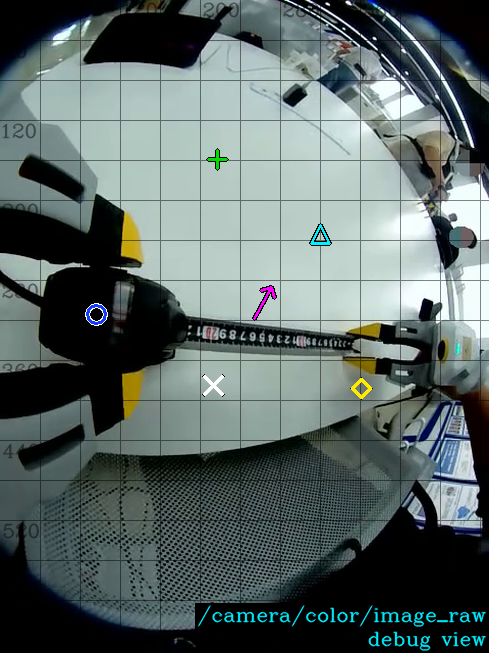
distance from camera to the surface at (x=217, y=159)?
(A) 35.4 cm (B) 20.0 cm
B

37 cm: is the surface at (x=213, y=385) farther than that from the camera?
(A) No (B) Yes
A

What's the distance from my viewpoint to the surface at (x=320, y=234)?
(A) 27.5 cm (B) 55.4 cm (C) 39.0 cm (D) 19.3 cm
A

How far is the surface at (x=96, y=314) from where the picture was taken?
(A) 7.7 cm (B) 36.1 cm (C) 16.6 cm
A

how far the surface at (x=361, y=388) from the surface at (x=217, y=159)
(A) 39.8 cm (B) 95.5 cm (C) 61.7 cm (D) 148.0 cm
A

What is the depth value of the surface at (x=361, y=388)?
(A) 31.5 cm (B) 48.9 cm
A

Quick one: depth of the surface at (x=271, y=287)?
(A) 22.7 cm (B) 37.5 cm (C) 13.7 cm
A

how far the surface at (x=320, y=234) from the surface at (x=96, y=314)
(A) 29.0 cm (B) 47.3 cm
A

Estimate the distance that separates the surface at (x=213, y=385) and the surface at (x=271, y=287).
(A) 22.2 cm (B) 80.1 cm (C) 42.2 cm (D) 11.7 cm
D

